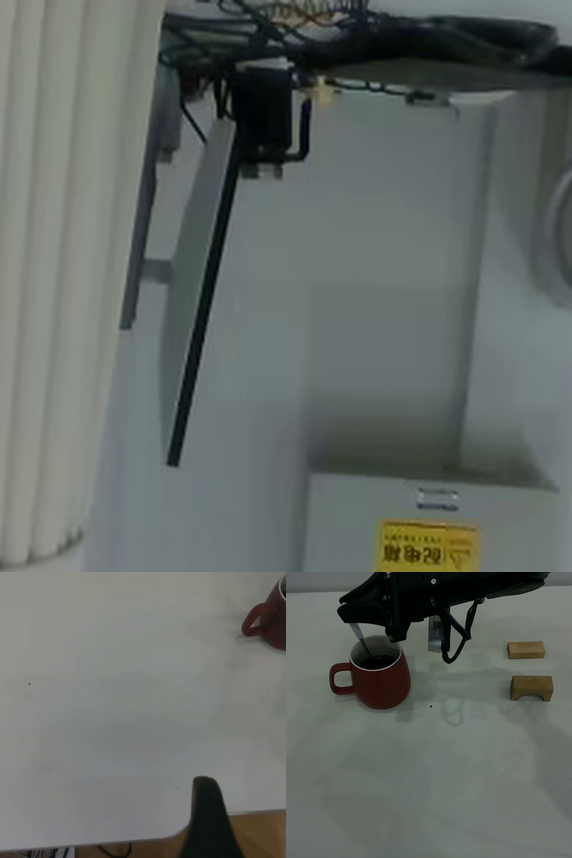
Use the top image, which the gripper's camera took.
(1) Looking at this photo, would you say the point at (x=344, y=356) is nearer to the camera than the point at (x=300, y=42)?
Solution: No.
(2) i need the depth for the point at (x=456, y=334)
Give it in centimetres. A rough figure will do.
Solution: ~344 centimetres.
(3) Which is farther away in this picture, the point at (x=95, y=8) or the point at (x=252, y=532)?
Solution: The point at (x=252, y=532).
(4) In this picture, how far from the camera is the point at (x=563, y=222) (centimetres)? A rough figure will do.
Solution: ~322 centimetres.
(5) What is the distance between the point at (x=252, y=532) and the point at (x=95, y=8), measured point to point (centimetres)? A rough figure will do.
Solution: ~285 centimetres.
(6) In this picture, how far from the camera is the point at (x=499, y=563) (centimetres)? A rough figure will do.
Solution: ~347 centimetres.
(7) Distance between the point at (x=300, y=42) and the point at (x=563, y=222) please
Give it in centimetres. A rough figure will do.
Solution: ~146 centimetres.
(8) need distance the point at (x=499, y=563) to the point at (x=344, y=356)
Give it in centimetres. A rough figure will do.
Solution: ~60 centimetres.
